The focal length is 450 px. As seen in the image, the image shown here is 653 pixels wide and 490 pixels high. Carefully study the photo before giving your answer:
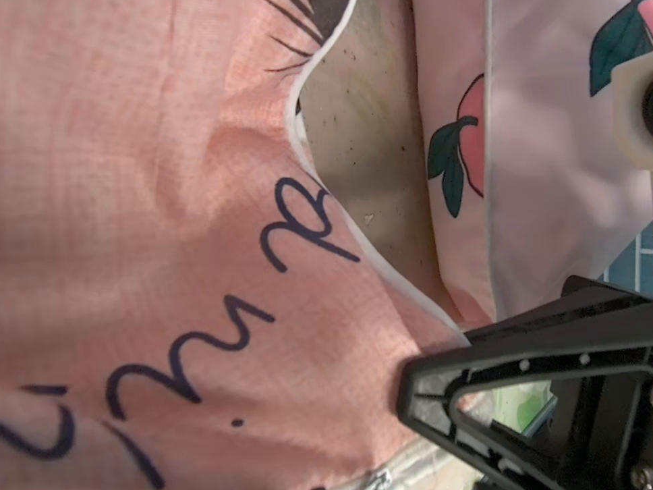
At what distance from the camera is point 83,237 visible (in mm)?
102

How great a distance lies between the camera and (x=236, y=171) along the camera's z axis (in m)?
0.127

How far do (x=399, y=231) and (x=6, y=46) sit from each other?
17.0 cm

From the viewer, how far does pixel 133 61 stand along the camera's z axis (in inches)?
3.60

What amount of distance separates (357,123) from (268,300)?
10.3 centimetres

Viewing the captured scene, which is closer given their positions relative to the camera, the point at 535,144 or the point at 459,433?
the point at 459,433

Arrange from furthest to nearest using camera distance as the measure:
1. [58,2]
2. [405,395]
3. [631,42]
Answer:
[631,42], [405,395], [58,2]

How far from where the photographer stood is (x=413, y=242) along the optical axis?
9.14 inches

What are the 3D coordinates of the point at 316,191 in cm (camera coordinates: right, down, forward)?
(-0.2, -1.5, 13.5)

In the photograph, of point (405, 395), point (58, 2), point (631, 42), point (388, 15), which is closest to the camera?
point (58, 2)

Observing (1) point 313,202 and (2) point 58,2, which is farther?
(1) point 313,202

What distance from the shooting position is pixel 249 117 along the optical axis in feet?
0.439

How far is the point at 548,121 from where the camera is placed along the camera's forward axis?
17.1 cm

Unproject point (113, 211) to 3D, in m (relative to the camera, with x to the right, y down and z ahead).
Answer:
(-0.043, -0.007, 0.105)

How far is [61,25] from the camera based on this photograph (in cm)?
8.0

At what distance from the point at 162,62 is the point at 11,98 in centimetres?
2.5

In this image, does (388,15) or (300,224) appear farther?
(388,15)

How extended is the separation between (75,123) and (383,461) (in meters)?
0.104

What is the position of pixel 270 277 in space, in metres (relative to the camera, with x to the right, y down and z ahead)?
(-0.013, 0.008, 0.121)

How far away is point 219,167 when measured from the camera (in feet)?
0.411

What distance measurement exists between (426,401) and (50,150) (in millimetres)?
102

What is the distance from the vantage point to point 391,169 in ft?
0.703
